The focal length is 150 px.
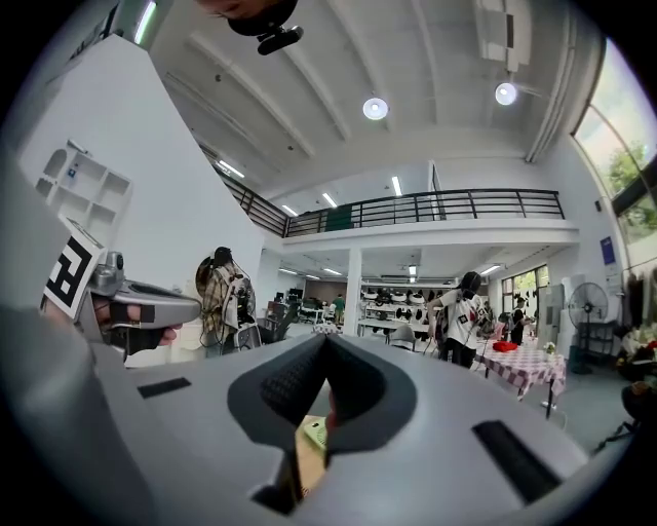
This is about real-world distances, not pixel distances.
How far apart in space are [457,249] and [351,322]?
2749mm

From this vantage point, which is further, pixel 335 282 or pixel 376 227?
pixel 335 282

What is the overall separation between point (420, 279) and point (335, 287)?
3968 millimetres

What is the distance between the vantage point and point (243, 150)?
16.231 feet

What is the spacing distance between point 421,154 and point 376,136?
1582mm

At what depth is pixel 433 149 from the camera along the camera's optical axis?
3204mm

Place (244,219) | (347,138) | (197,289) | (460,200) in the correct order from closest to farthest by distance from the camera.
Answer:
1. (197,289)
2. (244,219)
3. (460,200)
4. (347,138)

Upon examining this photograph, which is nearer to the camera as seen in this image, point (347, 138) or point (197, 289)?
point (197, 289)

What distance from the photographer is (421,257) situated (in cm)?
359.9

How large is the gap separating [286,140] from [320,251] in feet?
13.853

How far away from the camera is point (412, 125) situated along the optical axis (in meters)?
3.351

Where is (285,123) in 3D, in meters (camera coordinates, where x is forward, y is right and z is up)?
(3.812, -1.369, 4.248)

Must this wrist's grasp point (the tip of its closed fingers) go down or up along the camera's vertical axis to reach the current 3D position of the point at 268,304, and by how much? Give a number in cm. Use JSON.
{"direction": "down", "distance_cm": 167.4}

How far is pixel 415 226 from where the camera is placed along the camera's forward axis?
2.882 metres

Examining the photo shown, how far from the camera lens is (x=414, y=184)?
16.451ft

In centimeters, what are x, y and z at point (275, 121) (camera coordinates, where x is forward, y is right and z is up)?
(386.2, -174.9, 446.6)

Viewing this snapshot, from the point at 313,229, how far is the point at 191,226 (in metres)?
3.392

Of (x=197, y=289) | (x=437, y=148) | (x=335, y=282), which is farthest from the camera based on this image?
(x=335, y=282)

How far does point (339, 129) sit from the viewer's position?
13.349ft

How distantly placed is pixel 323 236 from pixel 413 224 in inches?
84.89

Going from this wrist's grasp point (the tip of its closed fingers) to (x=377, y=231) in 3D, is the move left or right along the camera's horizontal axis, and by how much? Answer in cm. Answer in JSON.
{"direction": "right", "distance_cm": 104.8}

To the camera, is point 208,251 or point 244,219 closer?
point 208,251

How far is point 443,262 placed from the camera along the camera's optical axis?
148.13 inches

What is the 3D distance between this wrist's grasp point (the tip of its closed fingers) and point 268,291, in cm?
623.2

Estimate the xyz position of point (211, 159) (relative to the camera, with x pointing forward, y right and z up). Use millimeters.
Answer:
(4808, -4864, 4141)

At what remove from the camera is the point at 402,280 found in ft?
22.135

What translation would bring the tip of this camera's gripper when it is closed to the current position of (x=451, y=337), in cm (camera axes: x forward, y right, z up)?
(99.9, 110.7, -65.0)
